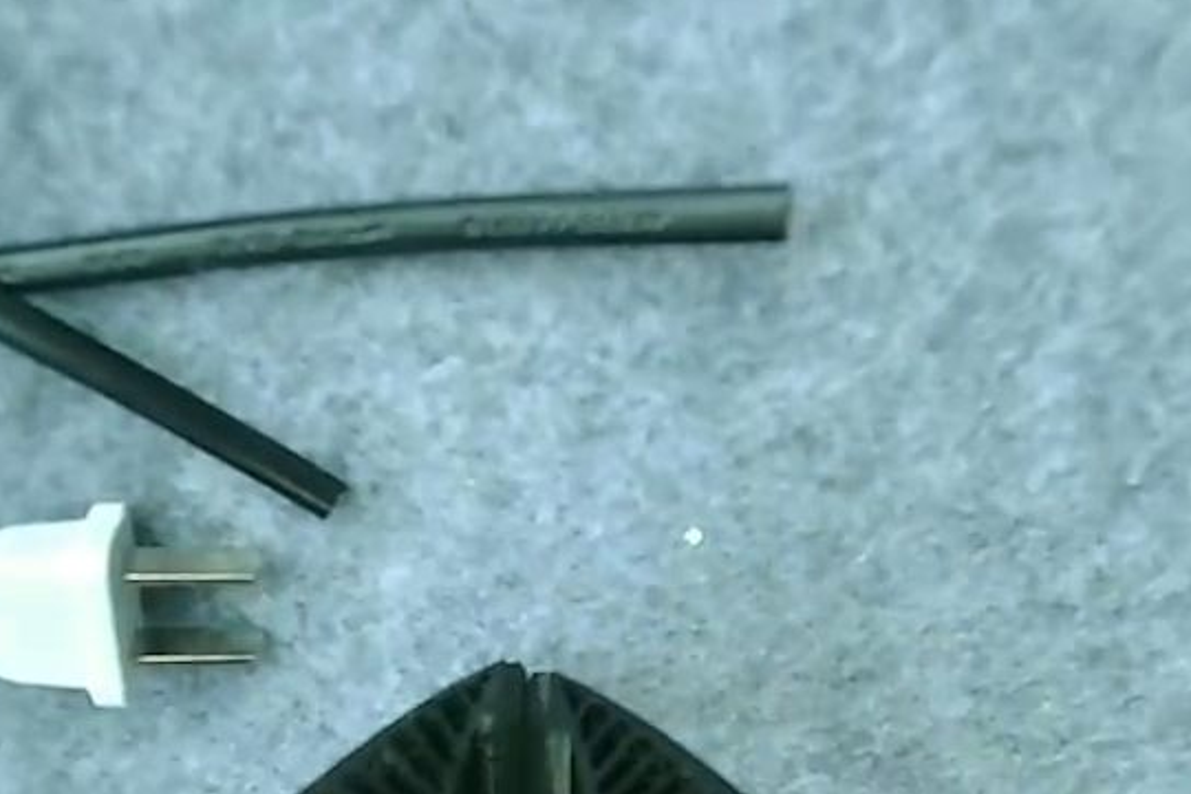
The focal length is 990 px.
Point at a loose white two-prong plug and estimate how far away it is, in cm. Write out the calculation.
Location: (60, 603)
Opposite edges: (66, 521), (66, 687)
Apparent size = 687 - 521 = 166 px
Real size ≈ 2.0 cm
Distance = focal length * real size / apparent size = 990 * 2.0 / 166 = 11.9 cm
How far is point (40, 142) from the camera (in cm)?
10.0
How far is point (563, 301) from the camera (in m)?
0.106
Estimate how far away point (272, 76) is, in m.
0.097
